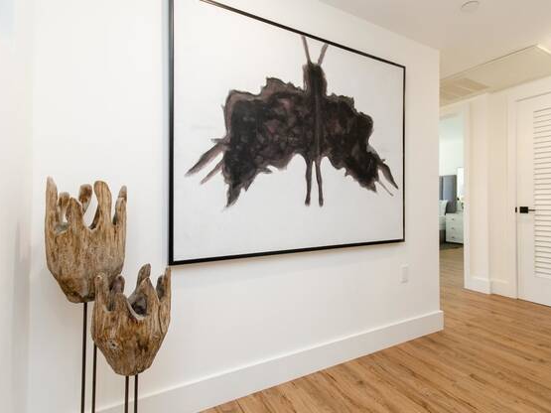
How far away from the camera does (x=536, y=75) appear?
290 centimetres

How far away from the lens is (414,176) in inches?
90.3

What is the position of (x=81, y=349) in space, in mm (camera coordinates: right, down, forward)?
(-819, 608, 1312)

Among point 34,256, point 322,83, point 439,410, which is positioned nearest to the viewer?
point 34,256

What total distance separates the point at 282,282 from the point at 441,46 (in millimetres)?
2203

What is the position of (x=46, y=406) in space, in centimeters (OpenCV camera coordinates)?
(-92, 80, 125)

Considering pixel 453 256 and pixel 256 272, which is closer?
pixel 256 272

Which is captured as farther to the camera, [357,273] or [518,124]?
[518,124]

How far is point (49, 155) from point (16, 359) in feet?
2.51

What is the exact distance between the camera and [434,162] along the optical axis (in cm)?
240

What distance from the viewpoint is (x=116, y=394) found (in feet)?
4.51

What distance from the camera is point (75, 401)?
130 cm

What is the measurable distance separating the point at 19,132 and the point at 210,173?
2.39 feet

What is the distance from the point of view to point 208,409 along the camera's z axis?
5.04 feet

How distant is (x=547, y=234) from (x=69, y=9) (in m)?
4.07

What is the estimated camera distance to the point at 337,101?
1.90 m

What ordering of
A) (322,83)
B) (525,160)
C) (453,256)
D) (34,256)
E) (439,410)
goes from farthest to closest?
(453,256), (525,160), (322,83), (439,410), (34,256)

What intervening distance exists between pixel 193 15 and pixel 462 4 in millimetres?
1626

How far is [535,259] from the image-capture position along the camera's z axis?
3.01 metres

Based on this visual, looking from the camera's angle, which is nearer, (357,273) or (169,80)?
(169,80)

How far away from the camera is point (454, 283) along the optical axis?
149 inches

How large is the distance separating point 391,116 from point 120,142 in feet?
5.71

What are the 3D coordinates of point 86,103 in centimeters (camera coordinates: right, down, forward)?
(-79, -43, 130)
